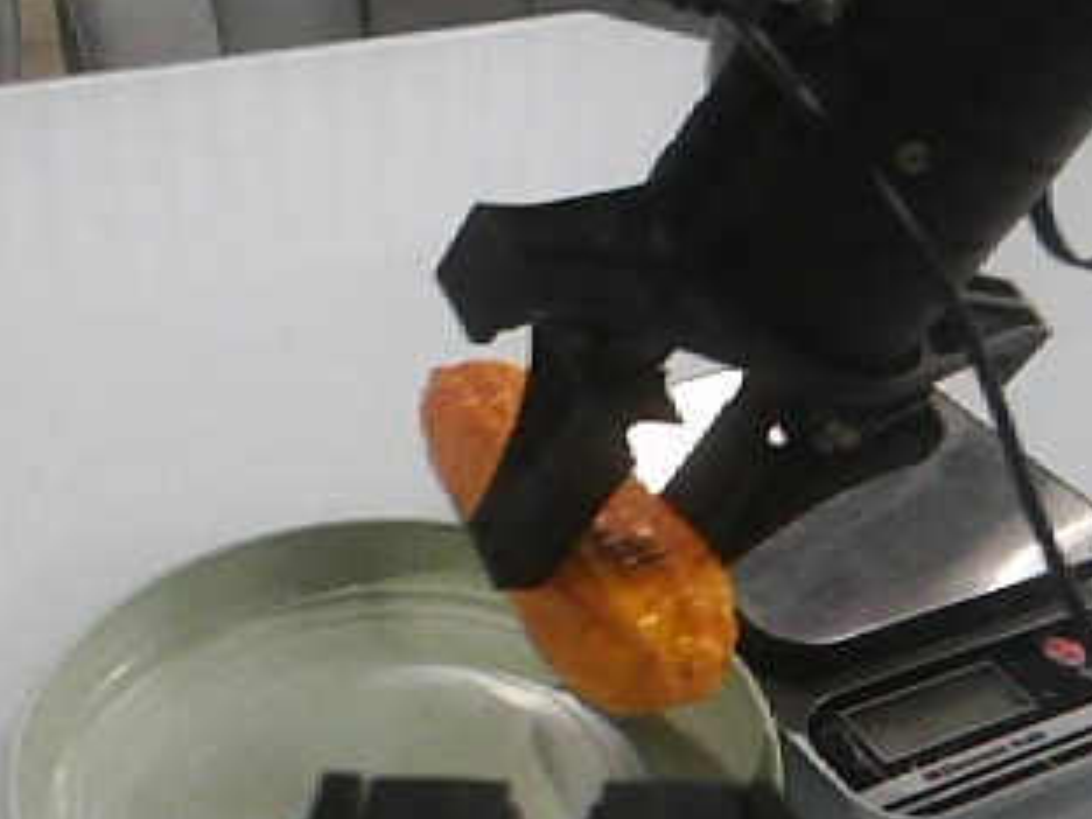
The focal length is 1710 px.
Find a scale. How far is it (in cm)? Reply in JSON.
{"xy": [915, 649], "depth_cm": 49.4}
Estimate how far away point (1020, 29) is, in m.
0.309
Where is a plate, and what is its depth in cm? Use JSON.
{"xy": [316, 649], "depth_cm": 50.5}
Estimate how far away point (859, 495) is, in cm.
53.8
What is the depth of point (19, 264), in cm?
72.5
